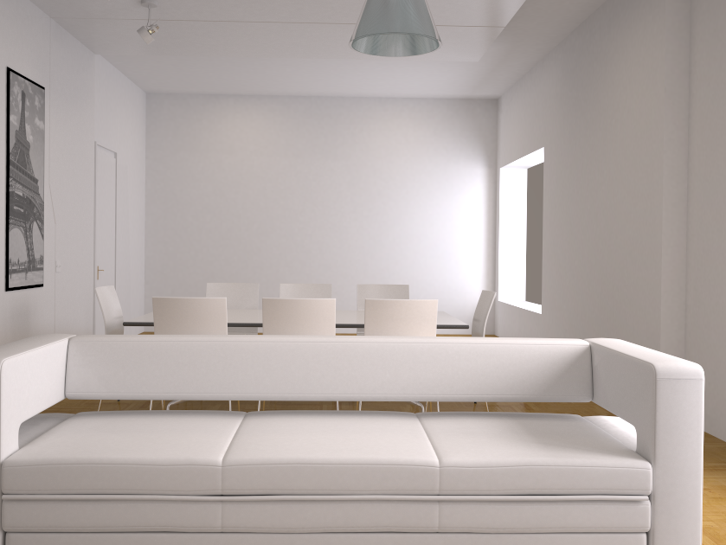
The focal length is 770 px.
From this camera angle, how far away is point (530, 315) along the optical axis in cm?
943

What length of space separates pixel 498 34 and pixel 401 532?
226 inches

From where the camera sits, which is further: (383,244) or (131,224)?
(383,244)

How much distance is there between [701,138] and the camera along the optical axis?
545 cm

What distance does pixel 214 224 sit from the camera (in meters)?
11.3

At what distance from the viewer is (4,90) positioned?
598 cm

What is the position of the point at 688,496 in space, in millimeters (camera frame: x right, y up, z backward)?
(1138, -785, -2713)

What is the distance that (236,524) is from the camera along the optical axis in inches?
104

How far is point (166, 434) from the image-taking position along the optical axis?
293 cm

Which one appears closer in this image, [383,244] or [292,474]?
[292,474]

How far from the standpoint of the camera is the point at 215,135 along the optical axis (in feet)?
36.8

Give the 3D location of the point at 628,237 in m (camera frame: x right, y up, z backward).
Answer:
(2.18, 0.29, -6.31)

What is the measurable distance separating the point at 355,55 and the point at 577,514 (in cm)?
640

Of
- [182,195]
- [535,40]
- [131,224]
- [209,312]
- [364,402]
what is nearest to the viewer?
[209,312]

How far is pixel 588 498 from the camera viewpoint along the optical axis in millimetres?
2684

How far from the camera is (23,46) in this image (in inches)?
249

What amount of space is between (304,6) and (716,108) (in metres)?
3.39

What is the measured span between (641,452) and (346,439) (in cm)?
107

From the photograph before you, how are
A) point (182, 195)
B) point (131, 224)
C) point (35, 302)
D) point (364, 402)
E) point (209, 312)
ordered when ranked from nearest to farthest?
1. point (209, 312)
2. point (364, 402)
3. point (35, 302)
4. point (131, 224)
5. point (182, 195)

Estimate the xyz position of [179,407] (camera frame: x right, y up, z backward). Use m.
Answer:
(-1.42, -1.05, -5.95)

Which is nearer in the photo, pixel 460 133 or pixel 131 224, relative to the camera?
pixel 131 224

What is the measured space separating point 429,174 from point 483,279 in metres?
1.76

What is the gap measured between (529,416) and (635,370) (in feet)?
2.09
